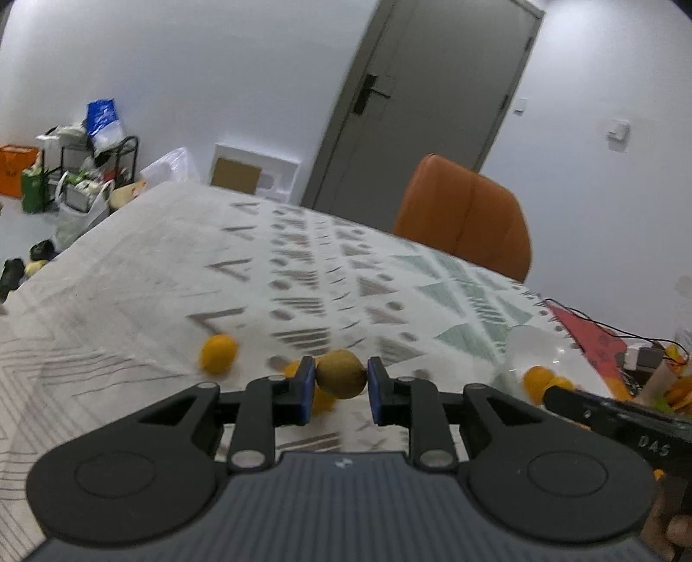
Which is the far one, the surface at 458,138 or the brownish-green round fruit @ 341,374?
the surface at 458,138
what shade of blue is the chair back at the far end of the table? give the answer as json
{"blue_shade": null, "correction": "the chair back isn't blue, it's orange-brown"}
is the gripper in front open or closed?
partly closed, around a round fruit
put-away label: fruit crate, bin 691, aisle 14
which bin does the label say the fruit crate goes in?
the label says it goes in bin 691.
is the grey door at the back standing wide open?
no, the door is shut.
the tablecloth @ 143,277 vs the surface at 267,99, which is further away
the surface at 267,99
